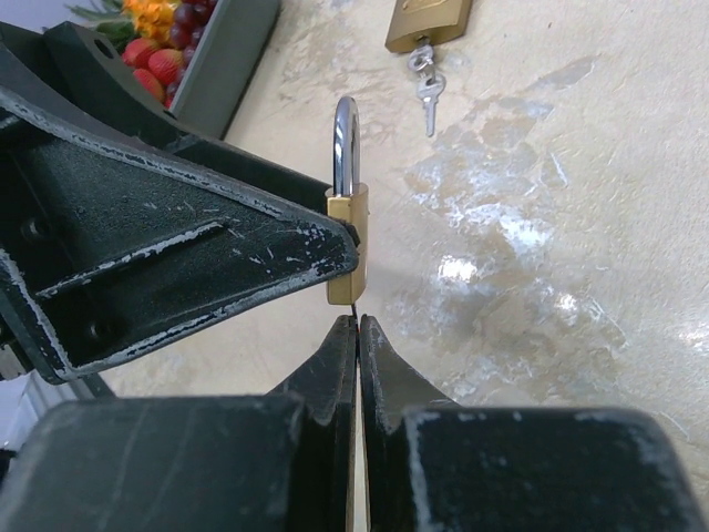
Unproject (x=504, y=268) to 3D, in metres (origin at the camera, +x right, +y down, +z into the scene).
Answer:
(0.071, -0.002, 0.217)

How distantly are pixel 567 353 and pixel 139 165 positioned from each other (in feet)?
0.581

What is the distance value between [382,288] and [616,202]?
13.0 cm

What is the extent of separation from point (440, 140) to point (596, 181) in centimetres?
9.7

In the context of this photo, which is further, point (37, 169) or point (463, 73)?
point (463, 73)

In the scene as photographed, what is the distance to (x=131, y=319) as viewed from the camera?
0.121m

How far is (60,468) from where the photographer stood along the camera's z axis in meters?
0.031

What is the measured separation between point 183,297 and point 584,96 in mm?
208

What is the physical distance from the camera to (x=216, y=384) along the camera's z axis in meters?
0.341

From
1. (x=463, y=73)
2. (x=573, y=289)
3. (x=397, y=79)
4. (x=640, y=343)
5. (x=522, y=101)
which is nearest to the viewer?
(x=640, y=343)

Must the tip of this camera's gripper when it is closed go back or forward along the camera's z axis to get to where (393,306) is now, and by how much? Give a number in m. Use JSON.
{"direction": "forward", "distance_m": 0.104}

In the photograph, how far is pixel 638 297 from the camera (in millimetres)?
178

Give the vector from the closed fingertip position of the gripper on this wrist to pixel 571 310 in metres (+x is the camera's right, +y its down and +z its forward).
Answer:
(0.094, -0.001, 0.043)

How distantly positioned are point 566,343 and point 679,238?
61 millimetres

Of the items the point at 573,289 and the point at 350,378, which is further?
the point at 573,289

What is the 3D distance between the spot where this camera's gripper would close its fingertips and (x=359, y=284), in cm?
2.4

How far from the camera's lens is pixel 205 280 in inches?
4.65

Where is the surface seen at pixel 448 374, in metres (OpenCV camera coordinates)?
(0.043, 0.051, 0.222)

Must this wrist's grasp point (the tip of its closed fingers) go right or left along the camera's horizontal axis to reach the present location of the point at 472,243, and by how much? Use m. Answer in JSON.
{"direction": "right", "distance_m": 0.059}

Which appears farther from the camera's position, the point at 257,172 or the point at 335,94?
the point at 335,94

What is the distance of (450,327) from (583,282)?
0.068 metres

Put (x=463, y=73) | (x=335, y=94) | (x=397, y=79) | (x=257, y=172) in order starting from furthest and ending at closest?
(x=335, y=94) → (x=397, y=79) → (x=463, y=73) → (x=257, y=172)

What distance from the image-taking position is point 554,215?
20.8 cm

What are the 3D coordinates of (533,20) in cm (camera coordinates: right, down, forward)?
(9.6, -14.3, 24.4)

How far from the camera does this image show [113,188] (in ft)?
0.364

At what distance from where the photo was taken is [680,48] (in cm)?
19.2

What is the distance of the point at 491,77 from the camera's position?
252 mm
